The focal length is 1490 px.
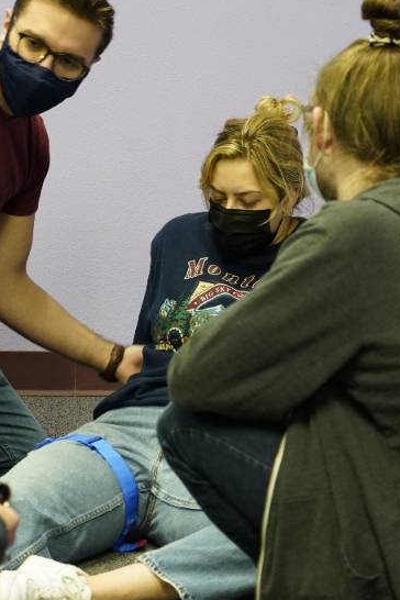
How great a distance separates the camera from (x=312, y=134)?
1.90 m

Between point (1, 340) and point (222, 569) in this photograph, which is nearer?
point (222, 569)

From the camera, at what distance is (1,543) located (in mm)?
1443

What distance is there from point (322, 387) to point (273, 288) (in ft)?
0.51

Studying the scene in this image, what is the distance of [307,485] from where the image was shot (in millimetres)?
1784

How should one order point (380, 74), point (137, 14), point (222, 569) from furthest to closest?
point (137, 14) > point (222, 569) > point (380, 74)

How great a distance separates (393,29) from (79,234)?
1.59 meters

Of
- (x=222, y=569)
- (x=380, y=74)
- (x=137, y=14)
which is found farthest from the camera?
(x=137, y=14)

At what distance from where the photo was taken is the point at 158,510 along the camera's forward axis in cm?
243

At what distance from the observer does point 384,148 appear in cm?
185

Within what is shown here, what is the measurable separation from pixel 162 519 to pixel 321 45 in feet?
4.41

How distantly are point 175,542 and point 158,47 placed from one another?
4.40 feet

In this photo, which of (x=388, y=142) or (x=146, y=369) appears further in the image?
(x=146, y=369)

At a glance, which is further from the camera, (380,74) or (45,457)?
(45,457)

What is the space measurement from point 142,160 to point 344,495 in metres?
1.68

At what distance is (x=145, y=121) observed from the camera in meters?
3.32

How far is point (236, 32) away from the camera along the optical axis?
3324 millimetres

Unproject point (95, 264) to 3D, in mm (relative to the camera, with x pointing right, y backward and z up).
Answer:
(-237, -3357, 81)

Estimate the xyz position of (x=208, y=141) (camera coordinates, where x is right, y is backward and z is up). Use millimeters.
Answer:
(17, -3355, 354)

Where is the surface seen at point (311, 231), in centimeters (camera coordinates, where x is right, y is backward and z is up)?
(13, -175, 8)

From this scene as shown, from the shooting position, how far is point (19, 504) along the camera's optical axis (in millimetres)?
2280

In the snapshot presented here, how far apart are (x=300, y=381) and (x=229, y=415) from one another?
132 mm

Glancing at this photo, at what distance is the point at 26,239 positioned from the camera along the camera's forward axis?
2792mm
